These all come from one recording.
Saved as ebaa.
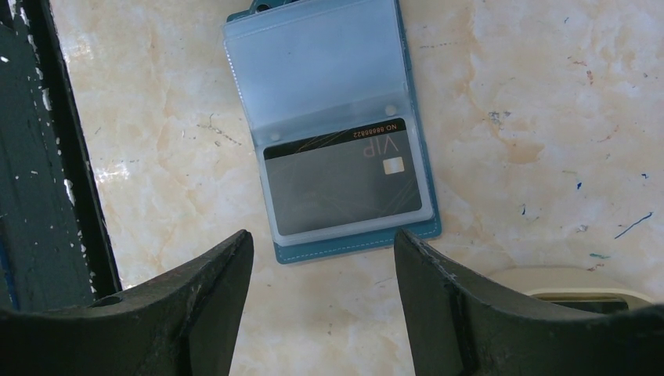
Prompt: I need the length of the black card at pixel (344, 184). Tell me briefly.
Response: Estimated 8.5cm.

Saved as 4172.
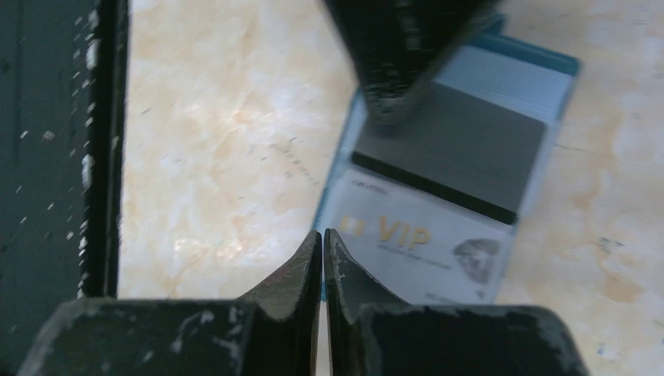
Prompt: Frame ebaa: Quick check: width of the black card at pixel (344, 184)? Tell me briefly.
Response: Looks like 5.4cm.

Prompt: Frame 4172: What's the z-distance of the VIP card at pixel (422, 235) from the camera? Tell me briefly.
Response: The camera is 16.7cm from the VIP card at pixel (422, 235).

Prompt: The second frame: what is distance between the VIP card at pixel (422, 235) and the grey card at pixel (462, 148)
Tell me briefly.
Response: ~4.6cm

